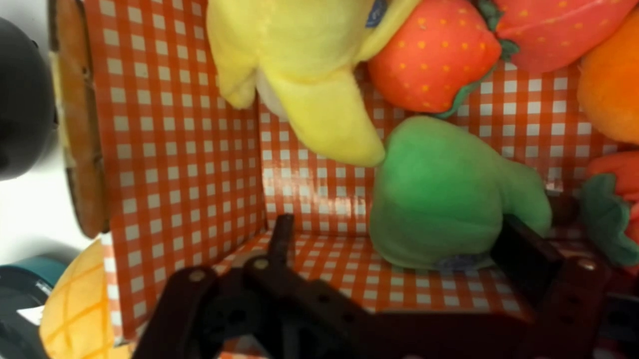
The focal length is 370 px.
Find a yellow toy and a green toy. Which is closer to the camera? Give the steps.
Yellow toy: at (293, 43), depth ≈ 12.4 cm
Green toy: at (449, 186), depth ≈ 14.5 cm
Comparison: 12.4 < 14.5
Closer: yellow toy
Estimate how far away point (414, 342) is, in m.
0.080
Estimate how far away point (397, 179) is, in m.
0.152
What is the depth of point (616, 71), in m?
0.139
